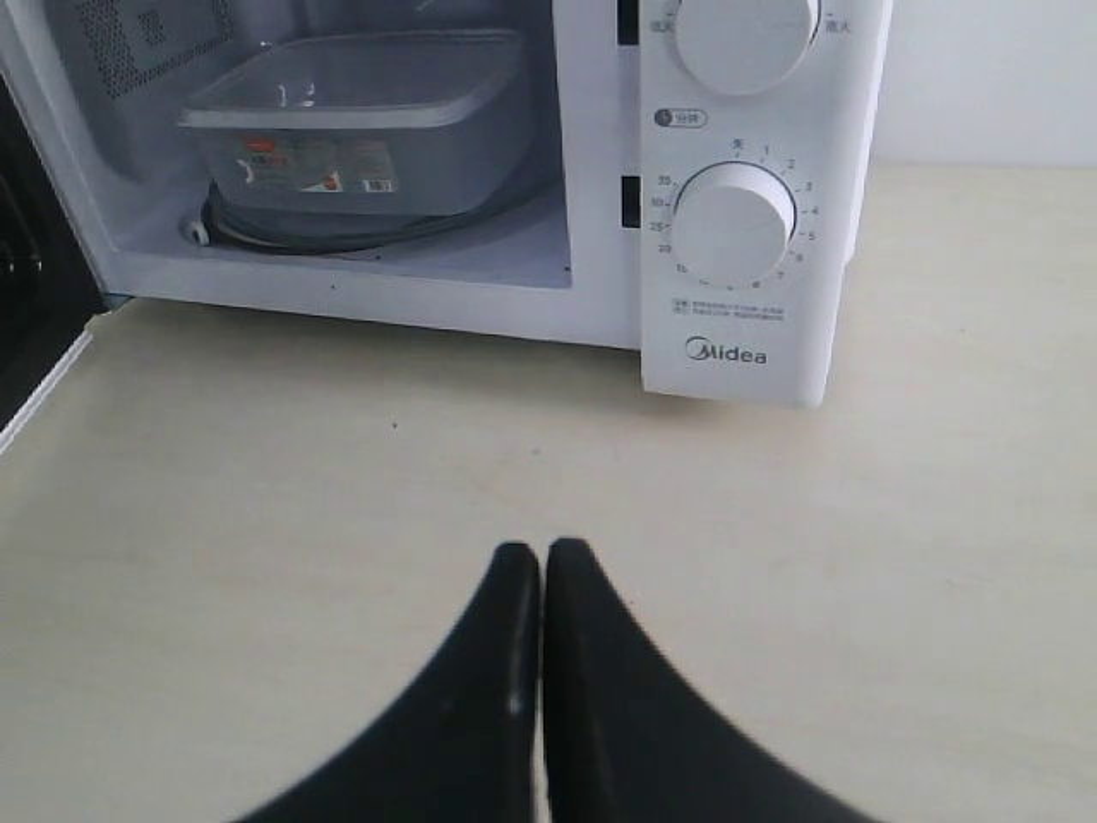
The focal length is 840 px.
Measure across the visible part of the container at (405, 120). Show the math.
True size: about 18.8 cm
Edge pixels: (194, 132), (532, 119)
Size in pixels = sqrt((532 - 194)^2 + (132 - 119)^2) = 338 px
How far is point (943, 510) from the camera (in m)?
0.342
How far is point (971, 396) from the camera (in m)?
0.396
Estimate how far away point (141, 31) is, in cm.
52.1
